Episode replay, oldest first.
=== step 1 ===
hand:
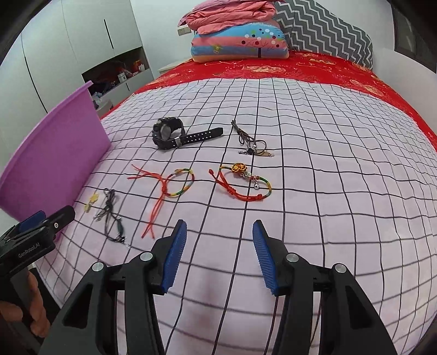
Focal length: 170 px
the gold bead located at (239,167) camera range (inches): 9.3
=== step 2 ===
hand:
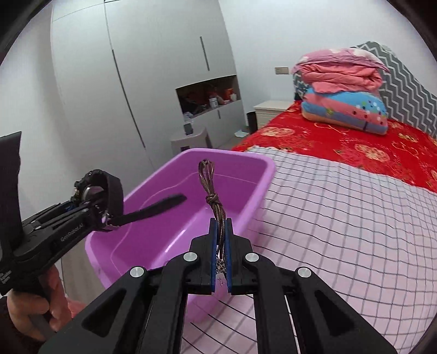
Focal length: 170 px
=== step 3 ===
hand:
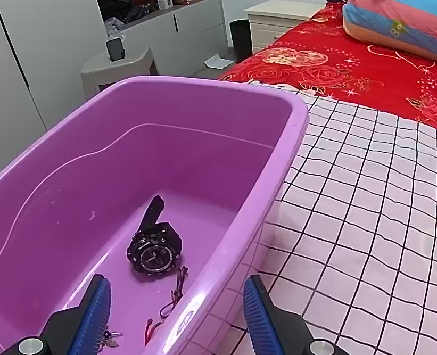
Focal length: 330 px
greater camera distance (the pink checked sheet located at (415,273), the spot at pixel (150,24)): spot at pixel (150,24)
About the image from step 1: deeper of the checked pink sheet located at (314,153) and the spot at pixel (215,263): checked pink sheet located at (314,153)
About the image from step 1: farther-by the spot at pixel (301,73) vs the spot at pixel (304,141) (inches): 12.5
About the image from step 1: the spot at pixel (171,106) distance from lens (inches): 17.3
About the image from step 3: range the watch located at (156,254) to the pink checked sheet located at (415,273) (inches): 13.1
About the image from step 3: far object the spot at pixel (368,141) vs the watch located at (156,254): spot at pixel (368,141)
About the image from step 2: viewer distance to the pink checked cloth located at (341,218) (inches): 14.5
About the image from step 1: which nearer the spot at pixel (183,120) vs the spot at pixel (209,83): spot at pixel (183,120)
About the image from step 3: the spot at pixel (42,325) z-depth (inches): 13.1
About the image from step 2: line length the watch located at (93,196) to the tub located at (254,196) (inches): 8.5
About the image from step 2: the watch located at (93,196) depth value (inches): 5.7
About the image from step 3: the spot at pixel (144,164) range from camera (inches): 18.1
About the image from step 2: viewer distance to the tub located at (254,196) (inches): 9.8
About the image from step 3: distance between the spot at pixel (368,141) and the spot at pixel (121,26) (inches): 61.8
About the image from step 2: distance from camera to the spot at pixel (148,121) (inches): 52.9
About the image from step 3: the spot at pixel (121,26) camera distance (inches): 65.3
